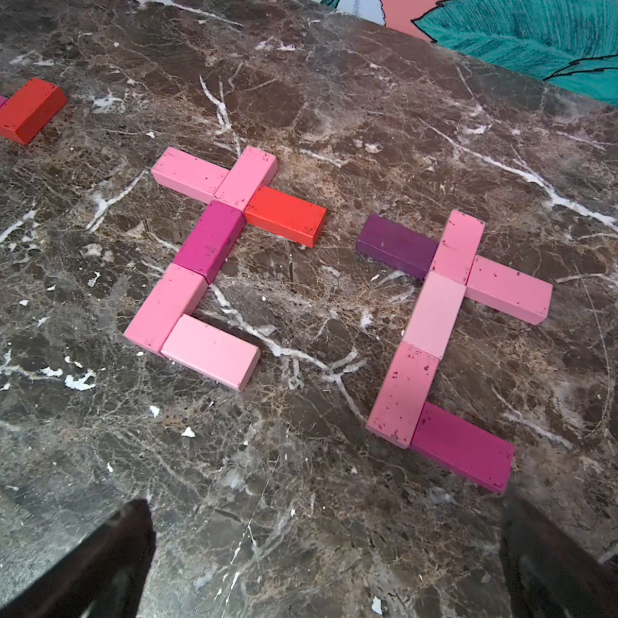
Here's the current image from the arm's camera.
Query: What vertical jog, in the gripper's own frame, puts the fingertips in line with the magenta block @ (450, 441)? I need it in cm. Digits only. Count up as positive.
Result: -7.5
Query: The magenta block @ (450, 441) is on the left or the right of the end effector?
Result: right
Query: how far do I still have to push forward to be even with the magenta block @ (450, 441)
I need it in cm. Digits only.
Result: 10.2
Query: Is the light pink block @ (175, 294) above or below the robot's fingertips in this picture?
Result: above
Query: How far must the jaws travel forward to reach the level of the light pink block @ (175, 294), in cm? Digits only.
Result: 16.7
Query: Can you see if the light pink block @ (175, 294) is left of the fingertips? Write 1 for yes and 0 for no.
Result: 1
